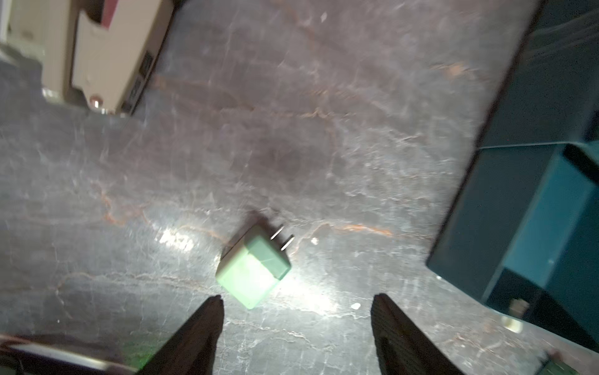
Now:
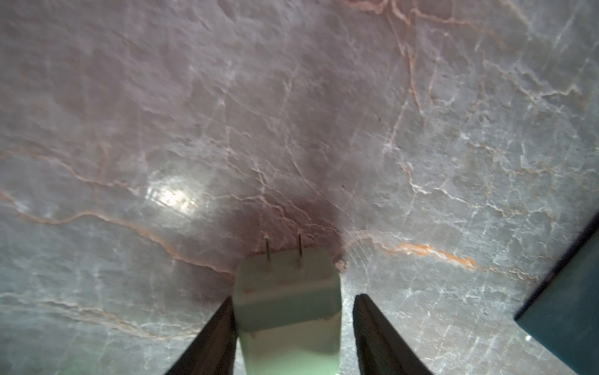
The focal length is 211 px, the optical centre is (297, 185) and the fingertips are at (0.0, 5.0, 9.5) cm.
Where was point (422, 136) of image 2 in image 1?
[345, 167]
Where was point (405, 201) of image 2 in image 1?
[343, 201]
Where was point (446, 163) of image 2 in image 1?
[361, 179]
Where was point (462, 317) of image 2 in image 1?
[392, 267]
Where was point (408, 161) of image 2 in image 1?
[341, 180]
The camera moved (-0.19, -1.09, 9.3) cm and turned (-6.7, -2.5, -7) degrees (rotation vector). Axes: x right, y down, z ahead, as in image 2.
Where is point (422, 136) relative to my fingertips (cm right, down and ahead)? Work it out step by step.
Match in image 1: (345, 167)
Lens distortion: small
Without the rotation = (345, 167) rotated by (6.7, 2.5, 7) degrees = (359, 148)
Disparity in x = 359 − 422 = -63 px
Pixels from centre = 359 − 297 = 62 px
Depth = (focal length × move right − pixels from centre × move ahead) / disparity = (211 × (-0.19) − 62 × 9.3) / (-63) = (-40.09 − 576.6) / (-63) = -616.69 / (-63) = 9.8 cm
Right of the camera ≈ 5.8 cm
Down from the camera ≈ -2.1 cm
Offset = (right, down, depth) − fingertips = (5.8, -2.1, 9.8) − (0.0, 5.0, 9.5) = (5.8, -7.1, 0.3) cm
Would closing now pinch that exact spot? no
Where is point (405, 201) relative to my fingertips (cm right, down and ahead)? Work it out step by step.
Match in image 1: (343, 201)
Lens distortion: small
Without the rotation = (343, 201) rotated by (6.7, 2.5, 7) degrees = (352, 182)
Disparity in x = 352 − 405 = -53 px
Pixels from centre = 352 − 297 = 55 px
Depth = (focal length × move right − pixels from centre × move ahead) / disparity = (211 × (-0.19) − 55 × 9.3) / (-53) = (-40.09 − 511.5) / (-53) = -551.59 / (-53) = 10.4 cm
Right of the camera = (x − centre x) × depth / focal length = (405 − 297) × 10.4 / 211 = 5.3 cm
Down from the camera = (y − centre y) × depth / focal length = (201 − 185) × 10.4 / 211 = 0.8 cm
Offset = (right, down, depth) − fingertips = (5.3, 0.8, 10.4) − (0.0, 5.0, 9.5) = (5.3, -4.2, 0.9) cm
Would closing now pinch that exact spot? no
